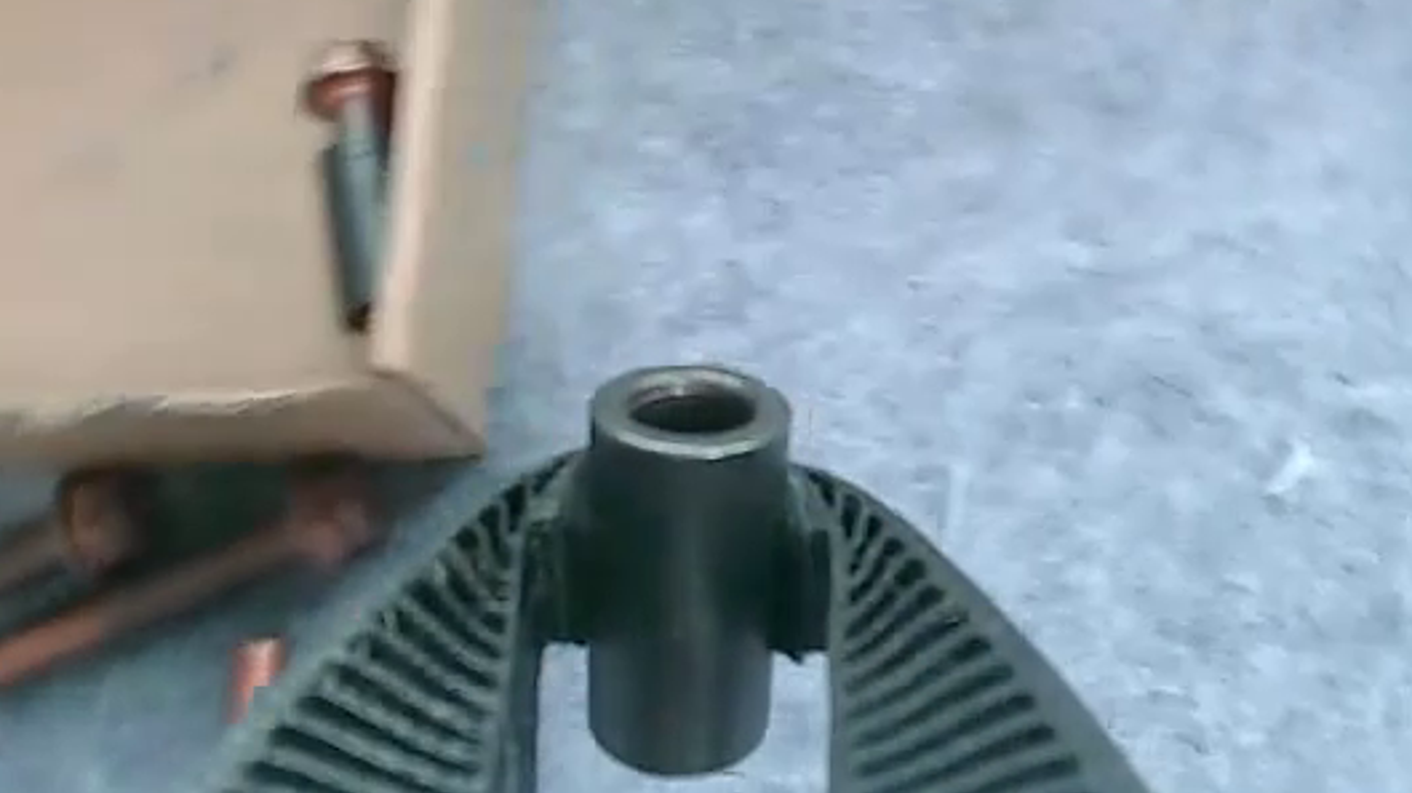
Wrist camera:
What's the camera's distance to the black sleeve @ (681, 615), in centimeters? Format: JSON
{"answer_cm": 11.0}
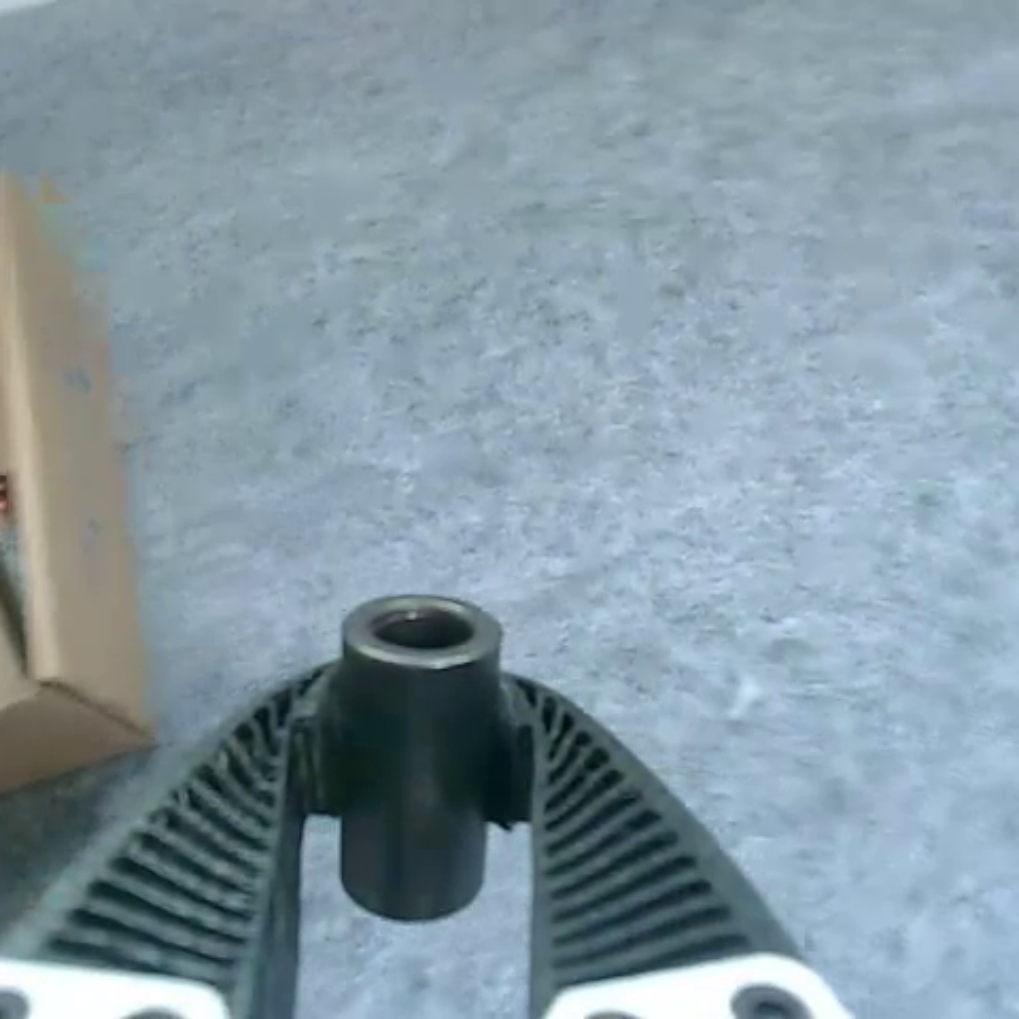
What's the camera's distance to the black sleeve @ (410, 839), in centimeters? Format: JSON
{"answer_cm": 11.1}
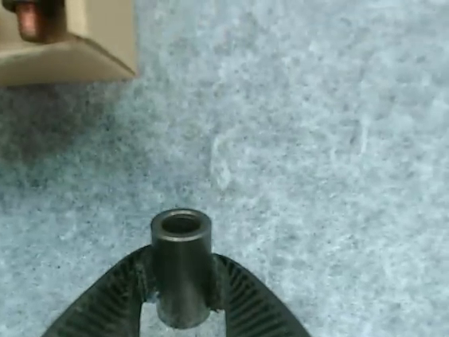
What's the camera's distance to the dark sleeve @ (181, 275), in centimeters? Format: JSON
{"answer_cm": 11.0}
